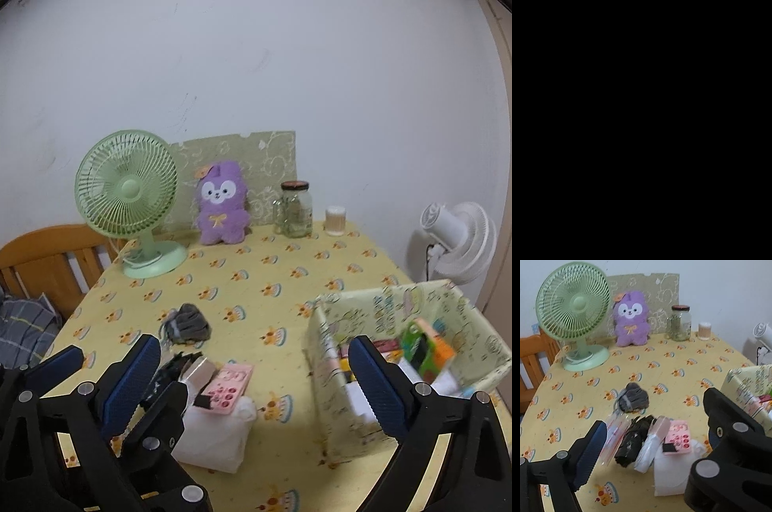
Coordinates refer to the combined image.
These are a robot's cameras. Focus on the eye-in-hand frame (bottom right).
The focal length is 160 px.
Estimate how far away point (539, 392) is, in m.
0.369
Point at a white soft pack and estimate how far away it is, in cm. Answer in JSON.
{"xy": [670, 471], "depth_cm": 19.4}
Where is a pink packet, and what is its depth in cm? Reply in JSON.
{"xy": [678, 437], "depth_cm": 23.8}
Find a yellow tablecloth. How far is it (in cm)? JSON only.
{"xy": [655, 365], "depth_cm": 47.0}
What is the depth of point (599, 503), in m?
0.166
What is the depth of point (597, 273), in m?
0.329
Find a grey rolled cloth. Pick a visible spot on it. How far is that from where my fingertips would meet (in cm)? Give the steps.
Where the fingertips would meet: at (656, 421), depth ≈ 13.1 cm
Grey rolled cloth: at (634, 398), depth ≈ 30.7 cm
Ahead = object depth − fingertip depth = 30.7 − 13.1 = 17.6 cm
Right of the fingertips ≈ -4.3 cm
Down from the fingertips ≈ 0.0 cm
Total distance = √(ahead² + right² + down²) = √(17.6² + (-4.3)² + 0.0²) = 18.1 cm
